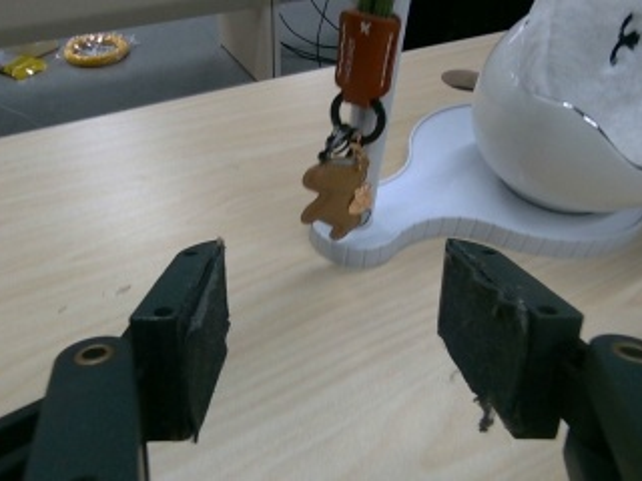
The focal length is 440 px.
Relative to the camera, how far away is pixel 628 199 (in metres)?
0.24

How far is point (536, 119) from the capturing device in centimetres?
23.4

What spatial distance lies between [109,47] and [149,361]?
2.24 metres

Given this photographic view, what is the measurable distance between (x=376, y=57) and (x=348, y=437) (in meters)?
0.17

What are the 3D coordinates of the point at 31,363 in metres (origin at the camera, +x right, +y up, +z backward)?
(-0.140, -0.060, -0.203)

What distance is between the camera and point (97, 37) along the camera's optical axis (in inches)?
76.98

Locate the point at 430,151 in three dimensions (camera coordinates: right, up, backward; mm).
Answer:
(81, 67, -329)

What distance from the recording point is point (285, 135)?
0.36 m

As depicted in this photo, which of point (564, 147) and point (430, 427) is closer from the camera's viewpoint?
point (430, 427)

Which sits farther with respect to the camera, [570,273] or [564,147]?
[570,273]

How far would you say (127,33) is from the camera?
2116 mm

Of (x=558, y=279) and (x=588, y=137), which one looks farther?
(x=558, y=279)

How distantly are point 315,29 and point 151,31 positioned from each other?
84.0 cm

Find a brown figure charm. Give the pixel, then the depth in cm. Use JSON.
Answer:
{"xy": [338, 189], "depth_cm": 22.7}

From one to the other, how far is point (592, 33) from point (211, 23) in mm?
2379

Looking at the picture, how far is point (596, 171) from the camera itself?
0.23m

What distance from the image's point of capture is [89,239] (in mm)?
262

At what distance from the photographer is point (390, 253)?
26.7 cm
